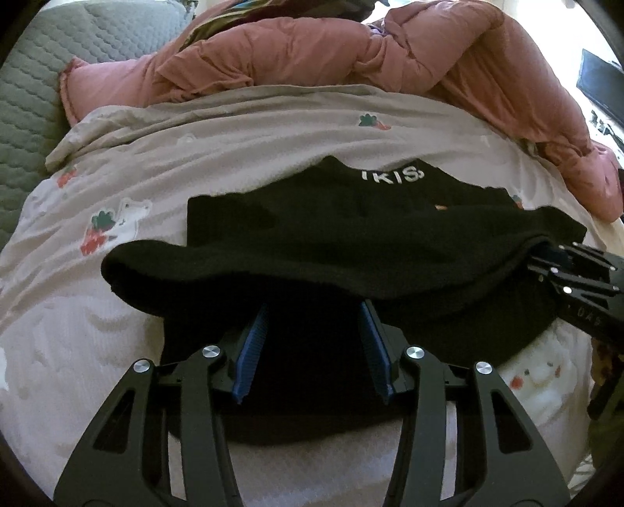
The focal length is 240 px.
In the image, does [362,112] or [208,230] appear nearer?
[208,230]

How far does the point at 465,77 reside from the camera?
15.98 inches

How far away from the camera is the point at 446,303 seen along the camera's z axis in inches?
5.30

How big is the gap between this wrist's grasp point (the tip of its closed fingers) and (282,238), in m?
0.059

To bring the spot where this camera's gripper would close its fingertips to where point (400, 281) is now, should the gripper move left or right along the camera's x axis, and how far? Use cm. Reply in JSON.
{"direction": "right", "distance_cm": 5.3}

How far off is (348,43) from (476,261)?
1.578ft

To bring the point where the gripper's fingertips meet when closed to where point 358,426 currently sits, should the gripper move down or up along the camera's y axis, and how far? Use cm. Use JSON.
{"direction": "down", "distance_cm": 6.5}

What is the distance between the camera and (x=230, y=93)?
365mm

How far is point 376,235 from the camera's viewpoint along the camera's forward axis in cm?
15.4

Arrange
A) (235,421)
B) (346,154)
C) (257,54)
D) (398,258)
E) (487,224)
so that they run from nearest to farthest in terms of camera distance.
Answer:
(235,421) → (398,258) → (487,224) → (346,154) → (257,54)

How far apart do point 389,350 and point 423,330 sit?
0.070m

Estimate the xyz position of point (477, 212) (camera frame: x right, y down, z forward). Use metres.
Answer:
(0.145, -0.032, 0.174)

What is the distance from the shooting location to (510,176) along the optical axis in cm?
32.5

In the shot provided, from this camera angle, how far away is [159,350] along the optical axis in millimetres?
128

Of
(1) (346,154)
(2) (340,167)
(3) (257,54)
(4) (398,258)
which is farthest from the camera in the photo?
(3) (257,54)

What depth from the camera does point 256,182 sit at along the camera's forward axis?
0.248 meters

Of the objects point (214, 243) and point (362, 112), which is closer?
point (214, 243)

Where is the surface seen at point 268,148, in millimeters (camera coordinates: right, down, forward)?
(-56, -131, 289)

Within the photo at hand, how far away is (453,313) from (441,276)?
27 mm

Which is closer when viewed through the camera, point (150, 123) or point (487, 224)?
point (487, 224)

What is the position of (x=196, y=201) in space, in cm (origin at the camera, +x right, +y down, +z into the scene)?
(-10.5, -4.4, 19.9)

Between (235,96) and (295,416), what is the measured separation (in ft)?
1.565

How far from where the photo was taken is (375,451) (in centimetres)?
9.7

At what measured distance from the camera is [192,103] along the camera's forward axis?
0.356 meters

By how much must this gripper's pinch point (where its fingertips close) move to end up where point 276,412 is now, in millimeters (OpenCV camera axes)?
(-19, 54, -23)

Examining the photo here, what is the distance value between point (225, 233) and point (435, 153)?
0.321 meters

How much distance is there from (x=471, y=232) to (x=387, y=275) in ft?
0.300
